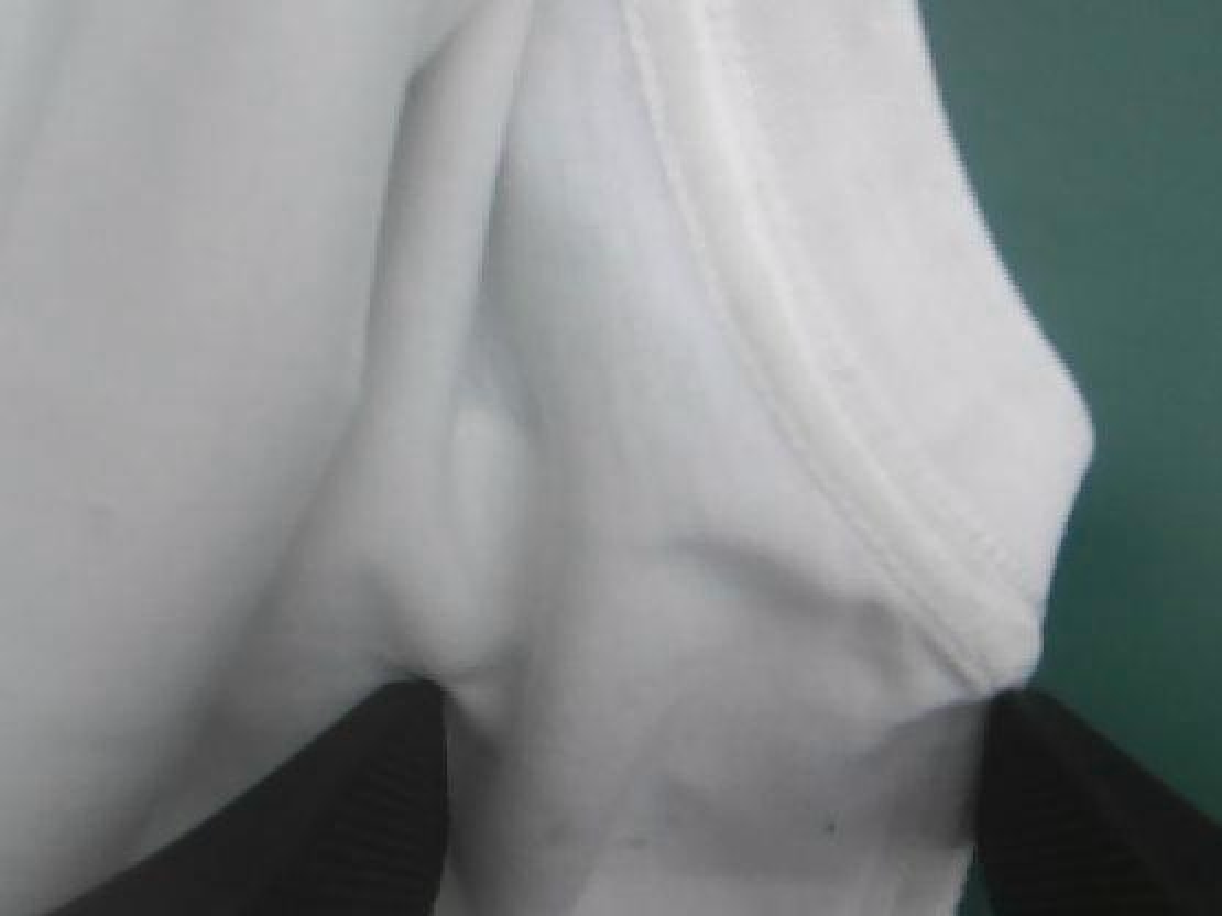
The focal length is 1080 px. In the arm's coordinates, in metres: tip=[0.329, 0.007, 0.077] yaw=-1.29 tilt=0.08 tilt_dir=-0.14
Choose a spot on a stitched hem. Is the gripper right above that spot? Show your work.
Stitched hem: at (881, 496)
Going straight down, the gripper lands at: (713, 763)
Error right in the image ~ 0.016 m
Error up in the image ~ 0.033 m
Image right, in the arm's axes = (cos(yaw), sin(yaw)) = (cos(-1.29), sin(-1.29)) = (0.277, -0.961)
Image up, in the arm's axes = (-sin(yaw), cos(yaw)) = (0.961, 0.277)
Move = error right * image right + error up * image up = 0.016 * (0.277, -0.961) + 0.033 * (0.961, 0.277) = (0.036, -0.006) m
Goal = tip + move = (0.329, 0.007) + (0.036, -0.006) = (0.365, 0.001) m
Distance to move = sqrt(0.036**2 + (-0.006)**2) = 0.036 m
Lined up (within 0.02 m)? 0.036 >= 0.02, so no
